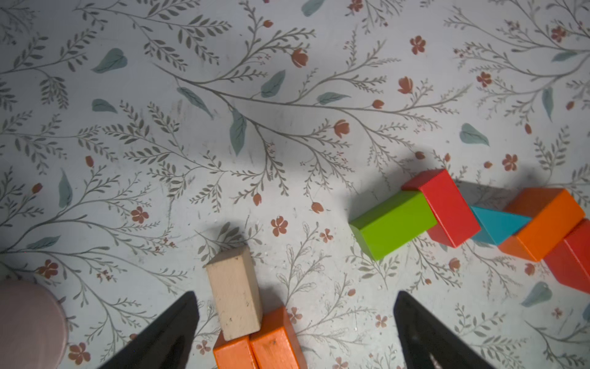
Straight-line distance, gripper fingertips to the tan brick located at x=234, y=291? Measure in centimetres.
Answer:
8.7 cm.
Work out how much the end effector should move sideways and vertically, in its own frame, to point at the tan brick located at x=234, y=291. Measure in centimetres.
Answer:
4.7 cm to the left / 5.6 cm down.
